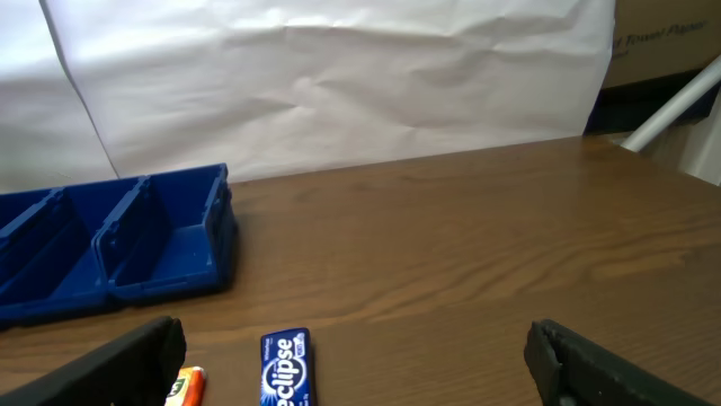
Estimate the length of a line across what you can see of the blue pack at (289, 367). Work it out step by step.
True size ≈ 3.6 cm
Edge pixels: (261, 367), (311, 367)
Size in pixels = 311 - 261 = 50 px
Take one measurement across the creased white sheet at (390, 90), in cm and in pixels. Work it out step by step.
True size ≈ 80.3 cm
Edge pixels: (80, 90), (597, 90)
Size in pixels = 597 - 80 = 517 px
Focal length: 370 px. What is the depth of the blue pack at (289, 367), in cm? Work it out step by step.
Depth = focal length * true size / size in pixels = 370 * 3.6 / 50 = 26.6 cm
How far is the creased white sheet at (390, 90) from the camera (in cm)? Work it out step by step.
Depth = focal length * true size / size in pixels = 370 * 80.3 / 517 = 57.5 cm
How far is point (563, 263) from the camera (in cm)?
37.6
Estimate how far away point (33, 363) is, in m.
0.315
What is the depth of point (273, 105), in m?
0.551
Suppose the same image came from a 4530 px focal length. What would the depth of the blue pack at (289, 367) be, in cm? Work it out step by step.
Depth = focal length * true size / size in pixels = 4530 * 3.6 / 50 = 326.2 cm
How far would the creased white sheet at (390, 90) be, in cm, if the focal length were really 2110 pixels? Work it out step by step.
Depth = focal length * true size / size in pixels = 2110 * 80.3 / 517 = 327.7 cm
